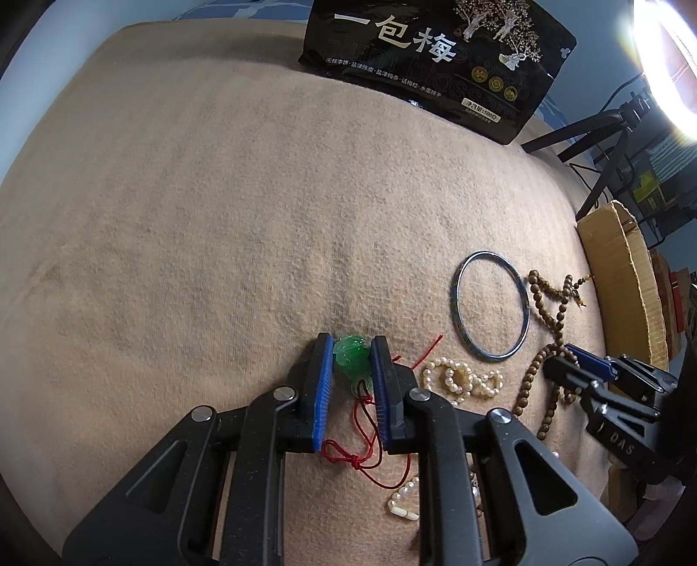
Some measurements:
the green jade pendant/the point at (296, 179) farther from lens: The point at (296, 179).
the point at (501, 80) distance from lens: 17 cm.
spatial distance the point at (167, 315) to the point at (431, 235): 15 cm.
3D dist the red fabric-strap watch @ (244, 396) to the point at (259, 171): No red fabric-strap watch in this image.
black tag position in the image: Black tag not visible.
